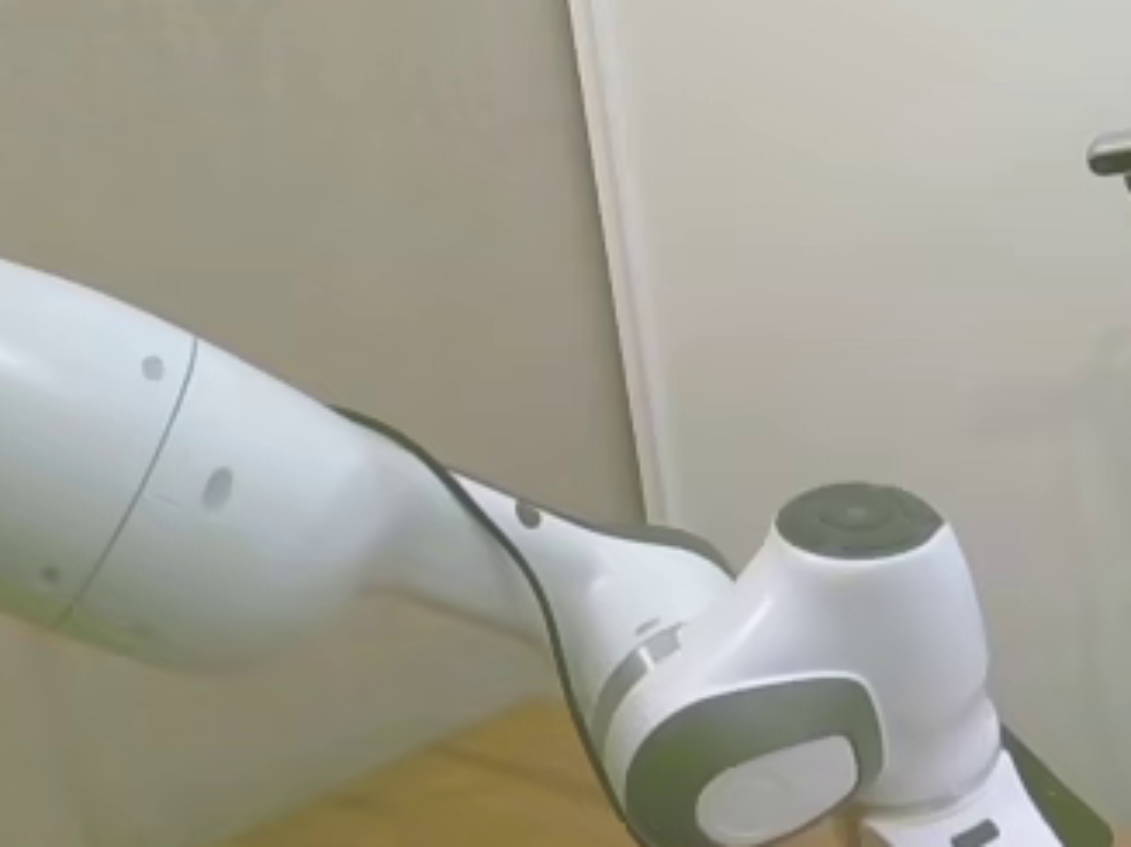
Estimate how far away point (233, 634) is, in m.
0.44
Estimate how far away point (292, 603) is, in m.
0.45
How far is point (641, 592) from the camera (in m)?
0.61
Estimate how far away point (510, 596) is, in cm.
61.2
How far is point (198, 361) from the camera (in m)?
0.45
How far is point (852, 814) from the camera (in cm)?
62.0
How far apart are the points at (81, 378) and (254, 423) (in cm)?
5.3
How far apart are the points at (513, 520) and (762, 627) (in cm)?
12.7
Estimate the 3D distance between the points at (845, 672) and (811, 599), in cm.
3.4
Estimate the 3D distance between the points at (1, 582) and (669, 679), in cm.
24.6
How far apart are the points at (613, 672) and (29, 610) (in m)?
0.24
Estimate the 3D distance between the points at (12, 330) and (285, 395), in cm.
8.7
